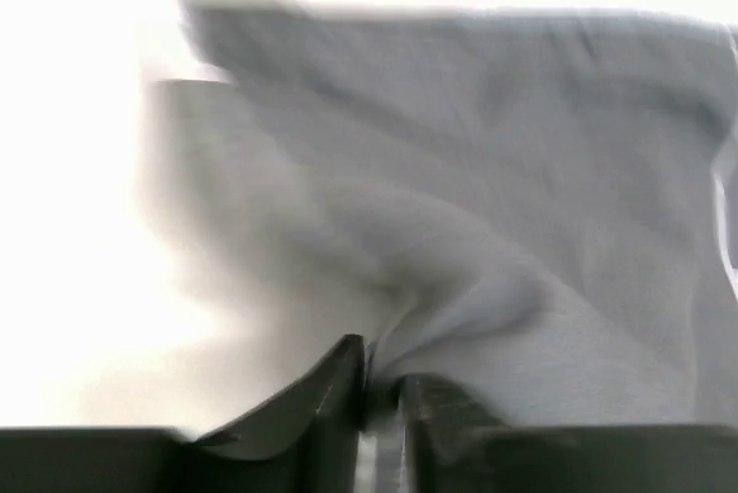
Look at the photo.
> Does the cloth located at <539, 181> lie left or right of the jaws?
Right
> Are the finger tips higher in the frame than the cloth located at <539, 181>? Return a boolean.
False
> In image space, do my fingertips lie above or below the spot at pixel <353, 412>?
Above
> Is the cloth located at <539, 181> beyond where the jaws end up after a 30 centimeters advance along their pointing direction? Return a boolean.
False
